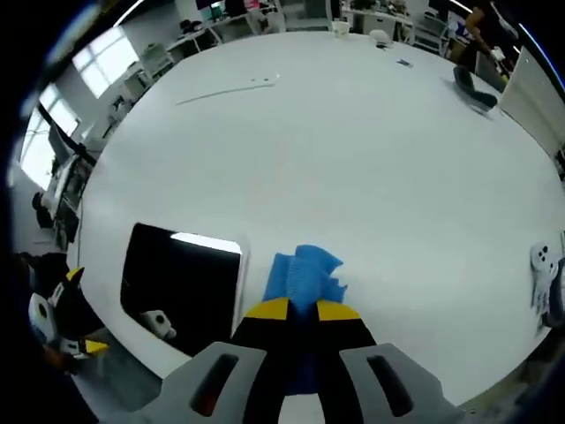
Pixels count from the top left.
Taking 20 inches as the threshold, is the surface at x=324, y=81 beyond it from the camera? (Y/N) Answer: N
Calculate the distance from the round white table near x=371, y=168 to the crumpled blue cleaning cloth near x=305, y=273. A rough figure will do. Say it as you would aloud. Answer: seven inches
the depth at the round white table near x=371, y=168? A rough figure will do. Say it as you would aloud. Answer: nine inches
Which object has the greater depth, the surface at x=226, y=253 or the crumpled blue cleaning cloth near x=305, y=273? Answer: the surface at x=226, y=253
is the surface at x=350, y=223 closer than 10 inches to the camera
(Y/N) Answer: Y
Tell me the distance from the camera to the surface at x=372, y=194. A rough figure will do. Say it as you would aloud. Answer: eight inches
